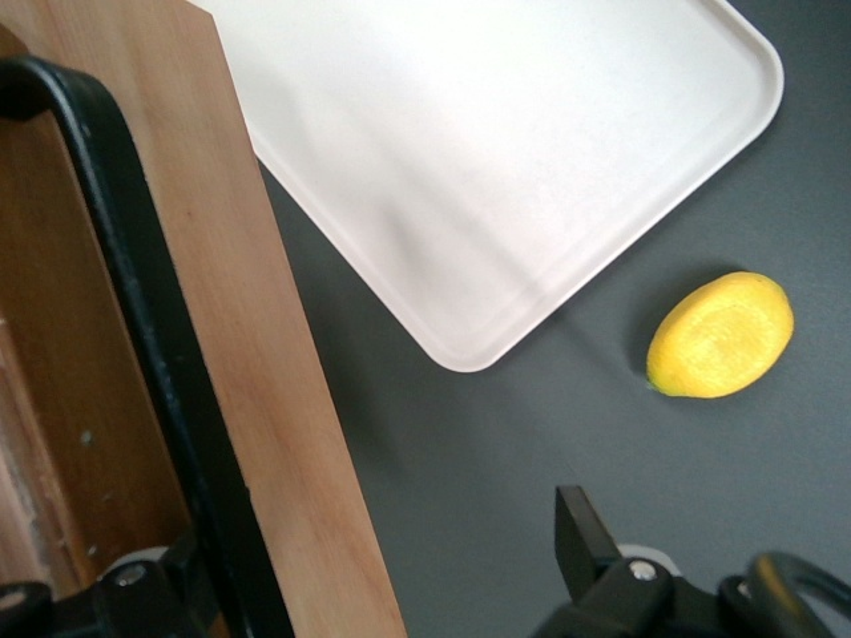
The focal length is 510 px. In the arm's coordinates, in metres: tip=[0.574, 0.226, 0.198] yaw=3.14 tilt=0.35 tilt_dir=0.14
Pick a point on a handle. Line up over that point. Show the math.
Handle: pixel (36, 87)
Where the gripper would land: (525, 342)
Offset right in the image ≈ -0.053 m
Offset up in the image ≈ 0.110 m
Image right, in the arm's axes = (cos(yaw), sin(yaw)) = (cos(3.14), sin(3.14)) = (-1.000, 0.002)
Image up, in the arm's axes = (-sin(yaw), cos(yaw)) = (-0.002, -1.000)
Move = offset right × image right + offset up × image up = -0.053 × (-1.000, 0.002) + 0.110 × (-0.002, -1.000) = (0.053, -0.110) m
Target = tip + move = (0.574, 0.226) + (0.053, -0.110) = (0.627, 0.116) m
Distance to move = √(0.053² + (-0.110)²) = 0.122 m
Lined up to begin with (within 0.02 m)? 0.122 ≥ 0.02, so no
